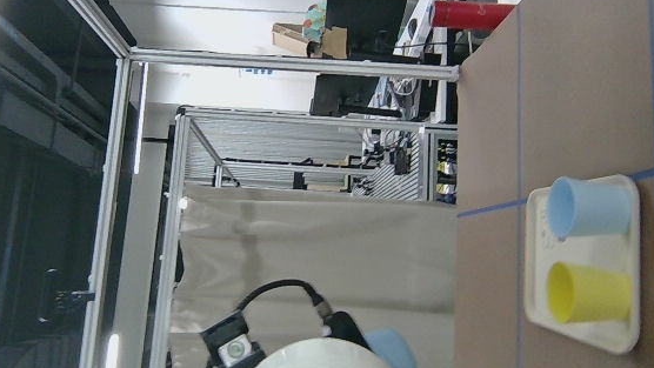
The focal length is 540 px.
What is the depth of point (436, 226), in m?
1.96
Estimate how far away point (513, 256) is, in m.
1.05
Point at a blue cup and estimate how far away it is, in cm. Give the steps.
Location: (584, 207)
Opposite edges: (589, 181), (589, 234)
Size in pixels = 234 − 181 = 53 px
Actual size ≈ 6.6 cm
Depth = focal length × actual size ÷ size in pixels = 540 × 6.6 ÷ 53 = 67.2 cm
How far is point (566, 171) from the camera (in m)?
0.86
